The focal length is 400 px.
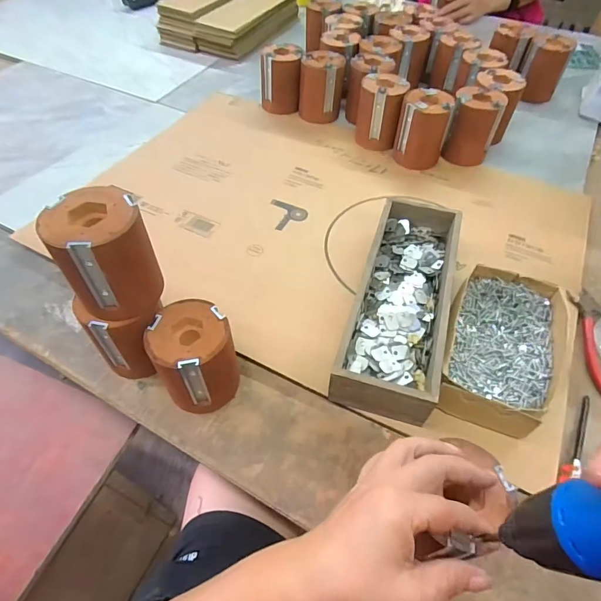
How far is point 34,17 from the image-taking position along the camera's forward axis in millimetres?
1072

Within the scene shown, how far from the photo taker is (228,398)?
1.427 feet

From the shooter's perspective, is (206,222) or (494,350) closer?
(494,350)

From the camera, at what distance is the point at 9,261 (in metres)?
0.560

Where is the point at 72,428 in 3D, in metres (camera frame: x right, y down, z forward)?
(-0.362, 0.204, 0.639)

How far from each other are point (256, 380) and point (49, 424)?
0.421 m

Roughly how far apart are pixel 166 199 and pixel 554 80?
2.497 ft

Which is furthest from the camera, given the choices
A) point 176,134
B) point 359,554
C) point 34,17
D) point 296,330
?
point 34,17

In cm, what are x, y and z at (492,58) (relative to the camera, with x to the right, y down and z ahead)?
(33.8, -42.6, 71.0)

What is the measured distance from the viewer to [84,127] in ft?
2.439

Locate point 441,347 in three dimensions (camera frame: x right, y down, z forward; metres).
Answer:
(0.142, 0.047, 0.404)

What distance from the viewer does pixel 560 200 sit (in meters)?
0.635

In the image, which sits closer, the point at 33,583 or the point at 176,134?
the point at 33,583

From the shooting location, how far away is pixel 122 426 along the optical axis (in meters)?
0.639

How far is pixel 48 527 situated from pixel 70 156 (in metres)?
0.579

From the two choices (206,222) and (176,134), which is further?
(176,134)

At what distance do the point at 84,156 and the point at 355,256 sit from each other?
1.632ft

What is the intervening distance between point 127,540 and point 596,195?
1013 millimetres

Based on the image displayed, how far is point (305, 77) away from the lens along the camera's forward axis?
0.713 m

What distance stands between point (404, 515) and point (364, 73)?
0.678 meters

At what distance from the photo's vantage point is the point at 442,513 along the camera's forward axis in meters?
0.233

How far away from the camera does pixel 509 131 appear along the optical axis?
0.738 metres

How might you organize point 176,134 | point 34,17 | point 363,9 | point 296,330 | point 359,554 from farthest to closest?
1. point 34,17
2. point 363,9
3. point 176,134
4. point 296,330
5. point 359,554
